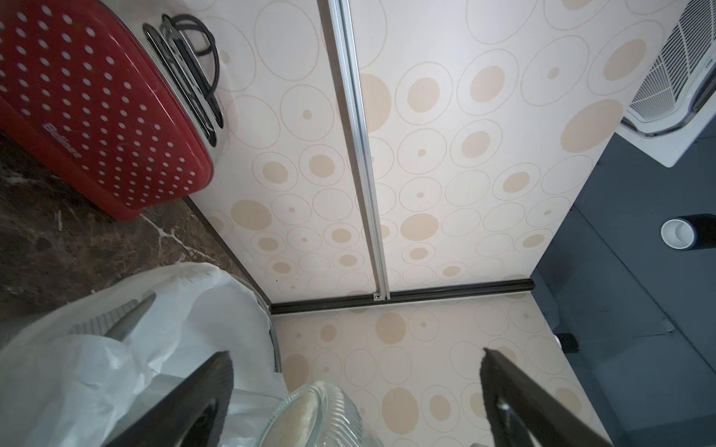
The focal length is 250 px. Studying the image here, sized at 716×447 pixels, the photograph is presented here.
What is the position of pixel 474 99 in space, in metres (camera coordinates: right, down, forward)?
(0.227, -0.221, 0.474)

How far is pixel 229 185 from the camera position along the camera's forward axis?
23.87 inches

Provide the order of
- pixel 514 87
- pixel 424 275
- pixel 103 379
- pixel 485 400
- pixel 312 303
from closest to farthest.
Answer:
1. pixel 485 400
2. pixel 103 379
3. pixel 514 87
4. pixel 424 275
5. pixel 312 303

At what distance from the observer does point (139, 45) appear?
28.1 cm

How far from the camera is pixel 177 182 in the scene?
1.248 feet

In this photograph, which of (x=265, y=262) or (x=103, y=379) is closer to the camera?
(x=103, y=379)

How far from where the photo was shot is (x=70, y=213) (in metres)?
0.355

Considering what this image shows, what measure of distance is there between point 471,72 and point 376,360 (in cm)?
77.8

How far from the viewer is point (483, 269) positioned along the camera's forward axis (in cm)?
85.7

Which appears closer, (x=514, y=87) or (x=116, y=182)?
(x=116, y=182)

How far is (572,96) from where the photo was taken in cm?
47.2

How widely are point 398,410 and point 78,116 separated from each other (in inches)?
34.61

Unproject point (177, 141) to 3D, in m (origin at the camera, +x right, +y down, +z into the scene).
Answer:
(-0.242, -0.105, 0.339)

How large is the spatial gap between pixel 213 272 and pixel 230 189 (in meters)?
0.450

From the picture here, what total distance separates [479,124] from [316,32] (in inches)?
13.63

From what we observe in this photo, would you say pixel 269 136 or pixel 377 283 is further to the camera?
pixel 377 283

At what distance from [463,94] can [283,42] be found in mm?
329

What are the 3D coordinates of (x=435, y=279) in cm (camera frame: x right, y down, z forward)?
(28.7, 18.5, 88.9)

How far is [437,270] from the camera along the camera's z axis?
2.809 ft

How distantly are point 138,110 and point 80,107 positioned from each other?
58mm

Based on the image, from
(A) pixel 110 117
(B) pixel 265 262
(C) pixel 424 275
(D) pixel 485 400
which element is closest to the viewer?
(D) pixel 485 400

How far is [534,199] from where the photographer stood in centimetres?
64.2

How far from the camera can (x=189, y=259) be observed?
0.562 m
